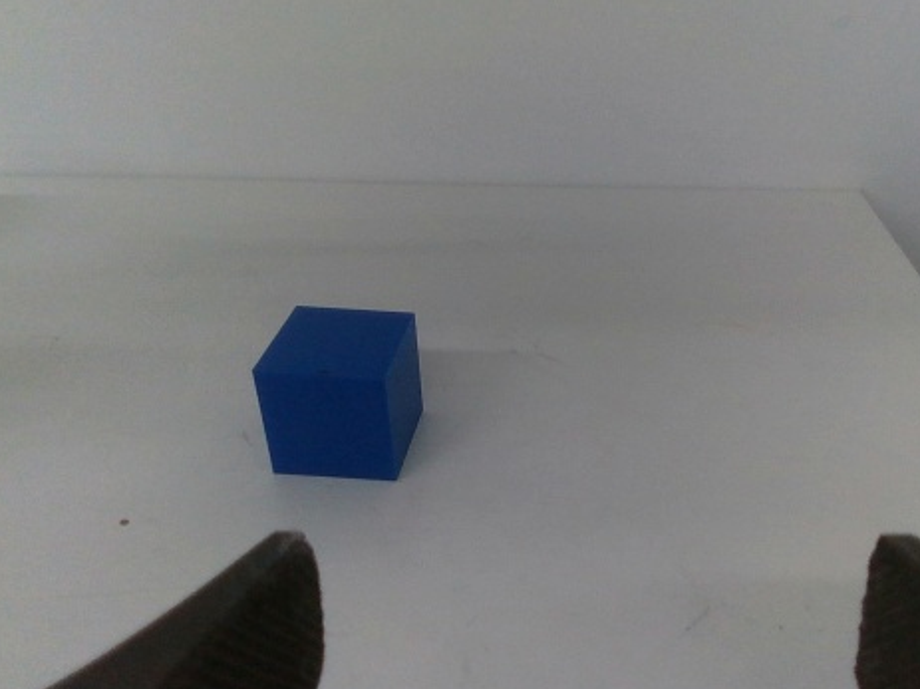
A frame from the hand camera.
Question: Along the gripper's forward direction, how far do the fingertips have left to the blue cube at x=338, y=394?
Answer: roughly 8.3 in

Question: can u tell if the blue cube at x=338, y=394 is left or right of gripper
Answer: left

